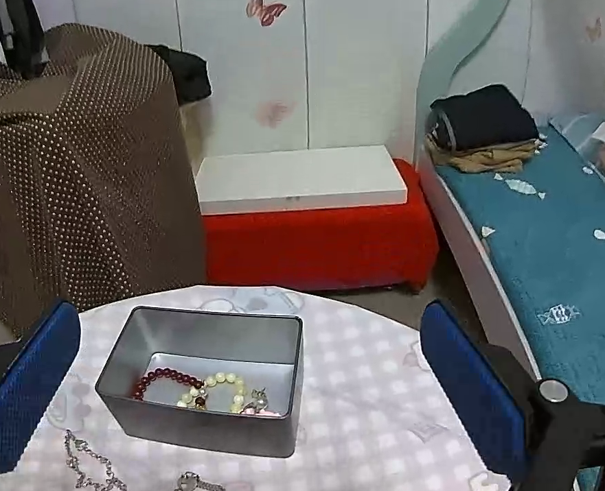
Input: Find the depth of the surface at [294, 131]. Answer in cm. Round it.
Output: 138 cm
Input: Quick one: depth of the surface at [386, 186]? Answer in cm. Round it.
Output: 120 cm
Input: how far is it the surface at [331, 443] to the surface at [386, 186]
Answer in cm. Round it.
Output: 97 cm
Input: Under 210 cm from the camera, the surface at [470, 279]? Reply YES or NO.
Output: YES
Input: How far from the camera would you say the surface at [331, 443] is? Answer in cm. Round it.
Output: 31 cm
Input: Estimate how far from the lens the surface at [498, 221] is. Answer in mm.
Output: 973 mm
